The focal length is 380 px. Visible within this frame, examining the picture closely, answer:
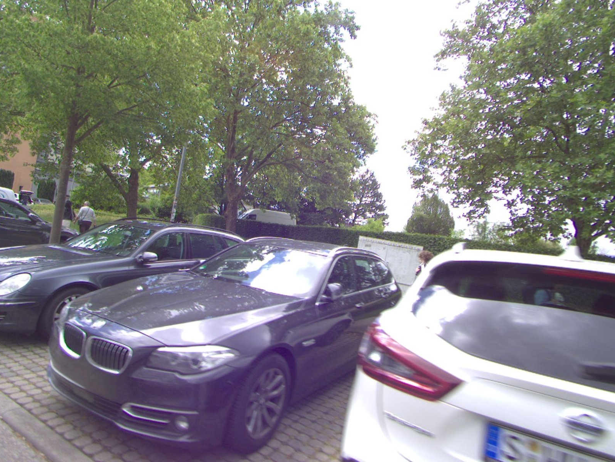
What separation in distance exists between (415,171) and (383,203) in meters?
36.5

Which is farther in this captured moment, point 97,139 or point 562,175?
point 562,175

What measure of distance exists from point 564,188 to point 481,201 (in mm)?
4226

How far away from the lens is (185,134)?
8646 millimetres

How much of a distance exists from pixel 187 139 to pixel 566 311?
30.8 ft

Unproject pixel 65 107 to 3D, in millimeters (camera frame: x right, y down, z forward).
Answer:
(-4522, -2208, 6986)

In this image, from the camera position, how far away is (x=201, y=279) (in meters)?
3.89

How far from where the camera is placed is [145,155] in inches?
388

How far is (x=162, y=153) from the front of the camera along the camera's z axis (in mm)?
32874

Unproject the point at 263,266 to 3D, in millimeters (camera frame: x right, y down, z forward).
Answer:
(-607, 464, 5135)

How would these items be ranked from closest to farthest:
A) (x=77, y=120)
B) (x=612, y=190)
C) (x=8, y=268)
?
(x=8, y=268) → (x=77, y=120) → (x=612, y=190)

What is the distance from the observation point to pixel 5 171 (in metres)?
44.0

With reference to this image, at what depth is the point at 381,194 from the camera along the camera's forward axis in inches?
1984

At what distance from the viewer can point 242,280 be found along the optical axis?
4927 mm

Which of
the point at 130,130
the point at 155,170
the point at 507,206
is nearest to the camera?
the point at 130,130

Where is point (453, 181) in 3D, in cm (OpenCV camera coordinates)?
(573, -187, 1518)

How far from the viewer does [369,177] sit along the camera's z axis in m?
52.1

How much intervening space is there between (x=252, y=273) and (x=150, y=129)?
4233 mm

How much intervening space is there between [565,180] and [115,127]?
444 inches

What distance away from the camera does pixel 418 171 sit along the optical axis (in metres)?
16.8

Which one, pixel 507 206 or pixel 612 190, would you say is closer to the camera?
pixel 612 190

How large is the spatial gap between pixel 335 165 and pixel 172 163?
59.8 feet
